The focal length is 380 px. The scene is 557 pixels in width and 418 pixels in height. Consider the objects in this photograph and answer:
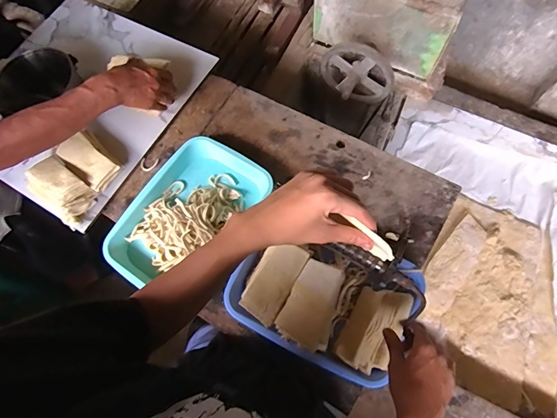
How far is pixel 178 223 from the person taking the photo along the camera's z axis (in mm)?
681

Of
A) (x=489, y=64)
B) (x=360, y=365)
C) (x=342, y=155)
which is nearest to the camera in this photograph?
(x=360, y=365)

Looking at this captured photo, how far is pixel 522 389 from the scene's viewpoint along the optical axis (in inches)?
51.68

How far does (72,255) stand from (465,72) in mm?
1896

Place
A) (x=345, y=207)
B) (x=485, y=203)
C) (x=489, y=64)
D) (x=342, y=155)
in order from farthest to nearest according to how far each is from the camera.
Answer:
(x=489, y=64) > (x=485, y=203) > (x=342, y=155) > (x=345, y=207)

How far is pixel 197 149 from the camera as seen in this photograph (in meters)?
0.77

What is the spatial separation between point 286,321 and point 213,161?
36.0cm

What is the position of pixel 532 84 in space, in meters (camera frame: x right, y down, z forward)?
(1.167, -0.574, 1.739)

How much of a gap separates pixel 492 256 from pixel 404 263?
39.91 inches

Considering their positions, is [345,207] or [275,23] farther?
[275,23]

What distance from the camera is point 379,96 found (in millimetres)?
1033

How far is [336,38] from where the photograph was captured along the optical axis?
104.2 cm

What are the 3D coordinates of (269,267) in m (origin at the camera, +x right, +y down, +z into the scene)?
(-0.014, 0.098, 0.634)

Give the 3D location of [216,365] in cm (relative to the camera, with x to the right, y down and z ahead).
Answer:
(-9.2, 23.4, 56.5)

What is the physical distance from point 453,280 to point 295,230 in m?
1.19

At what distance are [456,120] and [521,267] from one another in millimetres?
633

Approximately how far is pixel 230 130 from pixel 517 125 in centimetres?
123.9

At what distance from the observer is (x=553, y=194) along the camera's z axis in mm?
1514

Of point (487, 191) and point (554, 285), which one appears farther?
point (487, 191)

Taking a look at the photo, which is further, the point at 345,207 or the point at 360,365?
the point at 360,365

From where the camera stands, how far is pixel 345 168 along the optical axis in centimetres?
77.0

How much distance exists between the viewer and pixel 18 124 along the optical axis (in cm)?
60.5

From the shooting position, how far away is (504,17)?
153.2 centimetres
